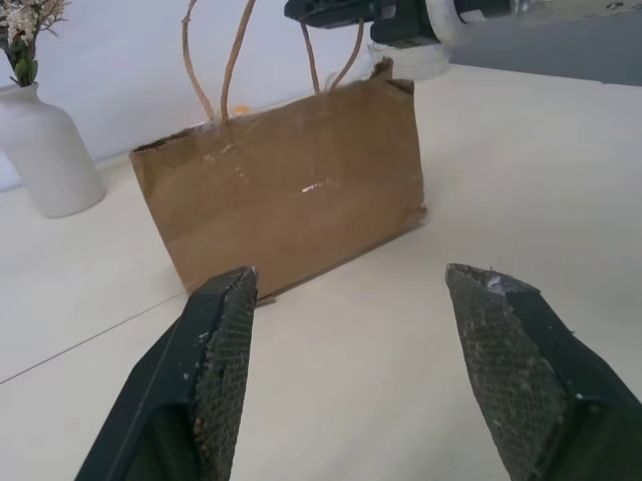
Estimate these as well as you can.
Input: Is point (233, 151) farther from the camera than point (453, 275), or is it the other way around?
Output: point (233, 151)
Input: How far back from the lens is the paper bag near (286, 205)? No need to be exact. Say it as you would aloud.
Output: twenty-nine centimetres
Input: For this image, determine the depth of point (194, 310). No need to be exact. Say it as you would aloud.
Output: seven centimetres
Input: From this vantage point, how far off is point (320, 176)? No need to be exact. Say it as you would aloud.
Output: twenty-nine centimetres
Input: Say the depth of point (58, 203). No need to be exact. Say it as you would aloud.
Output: forty-seven centimetres
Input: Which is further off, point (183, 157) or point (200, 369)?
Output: point (183, 157)
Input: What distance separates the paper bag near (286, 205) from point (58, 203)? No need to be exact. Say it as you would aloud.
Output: thirty-four centimetres
